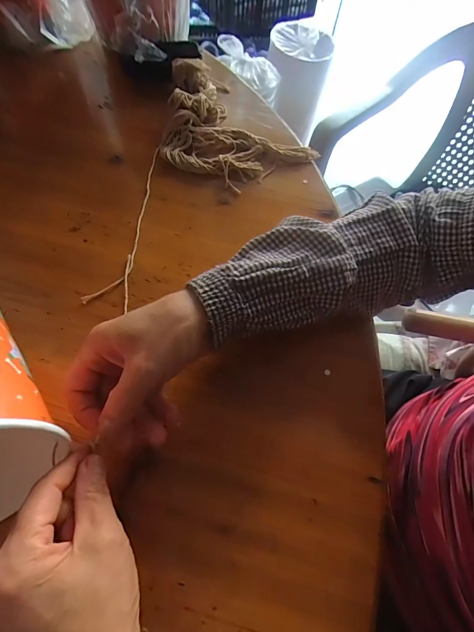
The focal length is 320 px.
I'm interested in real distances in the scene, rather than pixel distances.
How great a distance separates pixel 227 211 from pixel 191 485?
0.274 m

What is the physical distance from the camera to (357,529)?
9.53 inches

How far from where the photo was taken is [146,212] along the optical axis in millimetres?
352

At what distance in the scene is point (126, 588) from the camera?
0.544 feet

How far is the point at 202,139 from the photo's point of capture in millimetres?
393

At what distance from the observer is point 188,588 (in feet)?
0.733

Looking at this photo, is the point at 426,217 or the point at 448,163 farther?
the point at 448,163

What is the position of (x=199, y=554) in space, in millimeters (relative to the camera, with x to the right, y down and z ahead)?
(-27, 171, 231)

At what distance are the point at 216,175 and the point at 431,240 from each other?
9.28 inches

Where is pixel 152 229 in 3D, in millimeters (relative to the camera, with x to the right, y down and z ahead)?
(-90, -92, 344)

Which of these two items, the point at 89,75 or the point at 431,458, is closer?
the point at 431,458

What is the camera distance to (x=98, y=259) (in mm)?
330

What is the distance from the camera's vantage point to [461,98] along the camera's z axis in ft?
2.377

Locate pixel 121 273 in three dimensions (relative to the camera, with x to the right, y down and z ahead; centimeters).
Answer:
(-11.5, -4.2, 32.4)

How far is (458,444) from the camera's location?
0.958ft

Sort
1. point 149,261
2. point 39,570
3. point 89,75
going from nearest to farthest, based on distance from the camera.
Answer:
point 39,570 < point 149,261 < point 89,75

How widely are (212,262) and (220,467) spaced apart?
19.3 centimetres

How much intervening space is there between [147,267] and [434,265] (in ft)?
0.876

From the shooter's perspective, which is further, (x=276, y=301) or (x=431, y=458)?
(x=431, y=458)

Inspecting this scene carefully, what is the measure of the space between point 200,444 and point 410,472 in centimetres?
22.0

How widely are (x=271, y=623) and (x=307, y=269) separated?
0.804ft

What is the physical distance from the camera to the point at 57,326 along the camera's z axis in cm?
29.8

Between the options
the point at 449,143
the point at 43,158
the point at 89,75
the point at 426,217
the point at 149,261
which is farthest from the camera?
the point at 449,143
